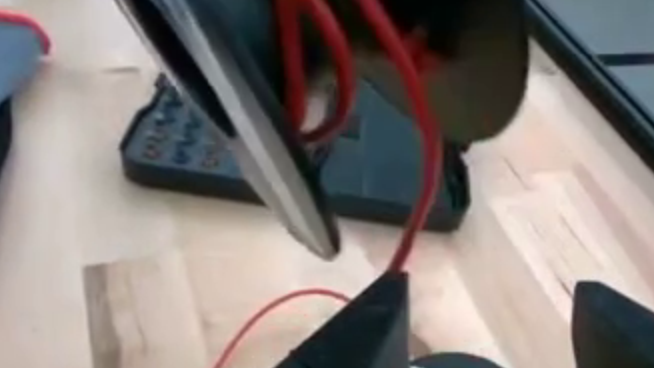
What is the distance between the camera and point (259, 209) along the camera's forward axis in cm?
35.7

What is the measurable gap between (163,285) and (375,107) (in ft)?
0.605

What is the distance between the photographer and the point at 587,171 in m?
0.416

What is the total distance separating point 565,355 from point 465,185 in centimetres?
11.1

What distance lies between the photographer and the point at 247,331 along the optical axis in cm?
30.2

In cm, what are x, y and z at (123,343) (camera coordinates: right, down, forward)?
(-8.5, 6.8, 29.3)

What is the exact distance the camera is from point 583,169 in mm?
418

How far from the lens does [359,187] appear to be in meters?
0.366

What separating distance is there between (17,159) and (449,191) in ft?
0.753

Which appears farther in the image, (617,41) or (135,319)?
(617,41)

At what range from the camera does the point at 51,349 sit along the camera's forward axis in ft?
0.943

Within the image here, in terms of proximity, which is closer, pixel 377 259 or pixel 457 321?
pixel 457 321

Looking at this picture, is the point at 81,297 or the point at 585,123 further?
the point at 585,123

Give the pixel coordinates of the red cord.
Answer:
(317, 11)

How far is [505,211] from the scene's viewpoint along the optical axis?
0.378m

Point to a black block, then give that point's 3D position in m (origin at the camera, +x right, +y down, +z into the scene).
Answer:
(371,179), at (0.026, -0.003, 0.375)

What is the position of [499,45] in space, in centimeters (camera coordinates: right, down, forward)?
(2.3, -1.8, 8.4)

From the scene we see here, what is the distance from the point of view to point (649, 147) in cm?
43.1

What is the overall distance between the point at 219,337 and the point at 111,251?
7.1 cm
